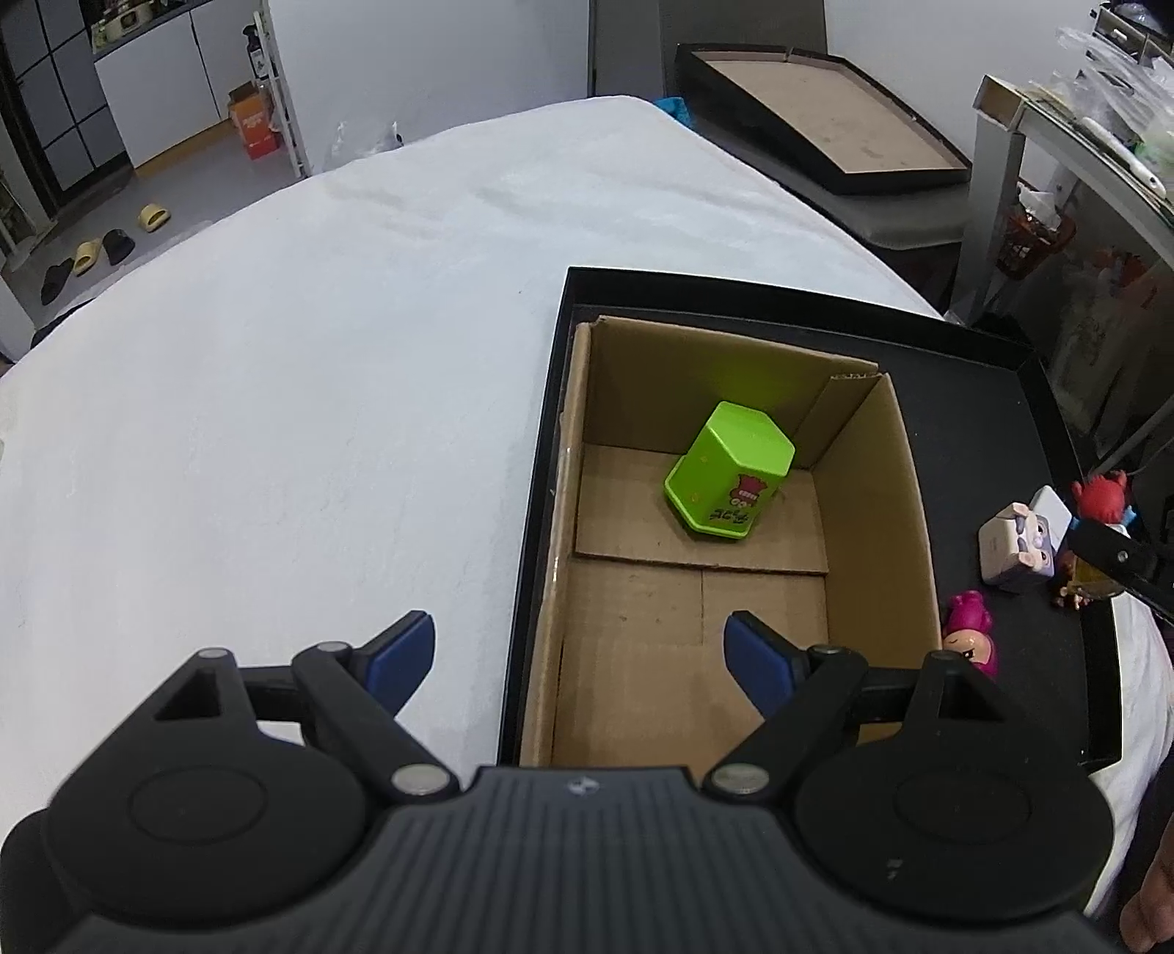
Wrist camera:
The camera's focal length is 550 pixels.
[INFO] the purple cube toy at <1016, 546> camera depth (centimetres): 26.2
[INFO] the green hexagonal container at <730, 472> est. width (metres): 0.048
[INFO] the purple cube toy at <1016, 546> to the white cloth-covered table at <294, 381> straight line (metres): 0.512
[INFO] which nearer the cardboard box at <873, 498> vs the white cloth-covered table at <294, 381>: cardboard box
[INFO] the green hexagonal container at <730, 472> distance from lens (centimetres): 25.4
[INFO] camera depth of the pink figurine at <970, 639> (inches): 9.6
